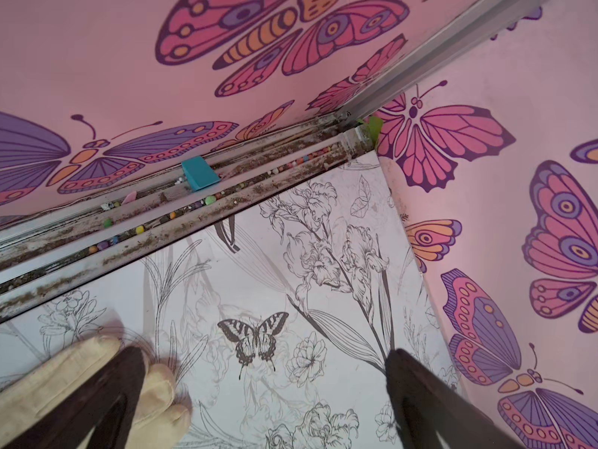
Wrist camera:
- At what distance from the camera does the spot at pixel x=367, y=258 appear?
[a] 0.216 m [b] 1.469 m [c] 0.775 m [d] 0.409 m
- d
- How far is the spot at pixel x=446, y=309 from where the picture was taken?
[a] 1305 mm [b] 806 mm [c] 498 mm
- c
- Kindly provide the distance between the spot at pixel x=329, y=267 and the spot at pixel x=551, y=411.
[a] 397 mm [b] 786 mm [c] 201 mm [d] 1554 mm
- a
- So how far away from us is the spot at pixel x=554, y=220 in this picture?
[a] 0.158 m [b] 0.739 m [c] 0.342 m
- c
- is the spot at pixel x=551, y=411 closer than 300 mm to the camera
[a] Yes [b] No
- b
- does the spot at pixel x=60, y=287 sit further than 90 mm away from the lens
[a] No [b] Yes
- b
